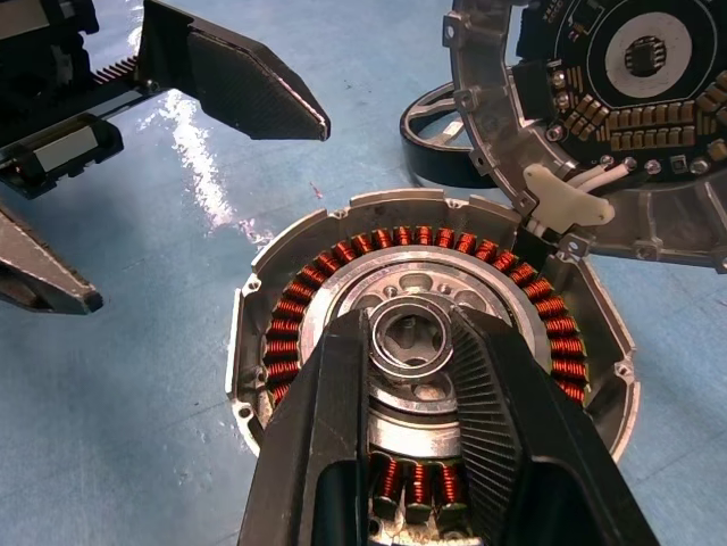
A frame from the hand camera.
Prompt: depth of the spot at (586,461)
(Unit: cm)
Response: The camera is 6 cm from the spot at (586,461).

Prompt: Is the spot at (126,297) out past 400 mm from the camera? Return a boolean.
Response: False

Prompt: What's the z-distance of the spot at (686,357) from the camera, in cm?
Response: Looks like 14 cm.

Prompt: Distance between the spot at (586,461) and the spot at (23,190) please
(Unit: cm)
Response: Close to 16 cm.

